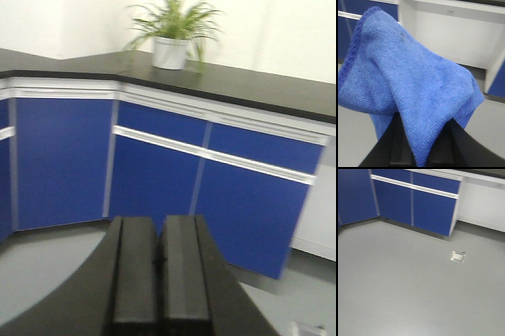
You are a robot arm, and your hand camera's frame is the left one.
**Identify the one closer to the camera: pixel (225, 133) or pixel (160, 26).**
pixel (225, 133)

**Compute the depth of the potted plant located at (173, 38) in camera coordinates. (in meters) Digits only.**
1.52

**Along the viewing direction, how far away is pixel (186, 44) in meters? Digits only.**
1.55

